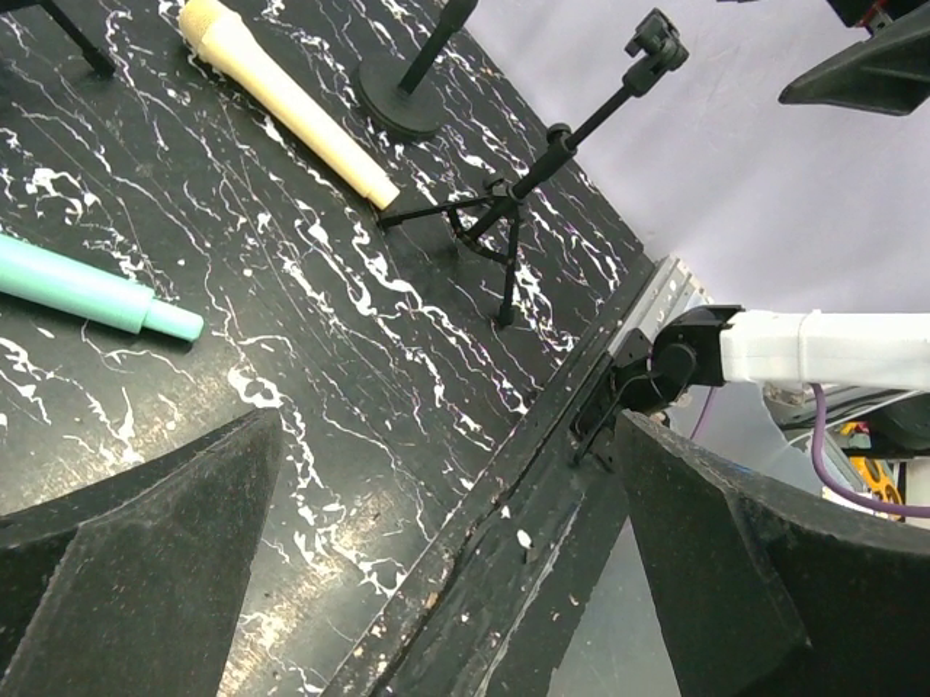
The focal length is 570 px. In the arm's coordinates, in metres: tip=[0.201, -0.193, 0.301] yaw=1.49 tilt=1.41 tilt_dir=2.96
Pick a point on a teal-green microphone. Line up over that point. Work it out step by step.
Teal-green microphone: at (37, 275)
Where the gripper would land: (205, 561)
Offset right in the picture ≈ -0.136 m
Offset up in the picture ≈ 0.147 m
Picture right, in the arm's axes = (cos(yaw), sin(yaw)) = (cos(1.49), sin(1.49)) = (0.081, 0.997)
Picture up, in the arm's axes = (-sin(yaw), cos(yaw)) = (-0.997, 0.081)
Move = offset right × picture right + offset up × picture up = -0.136 × (0.081, 0.997) + 0.147 × (-0.997, 0.081) = (-0.158, -0.124) m
New position = tip + move = (0.201, -0.193) + (-0.158, -0.124) = (0.043, -0.317) m
Distance to move = √((-0.158)² + (-0.124)²) = 0.201 m
Lined up before the move (within 0.02 m)? 0.201 ≥ 0.02, so no
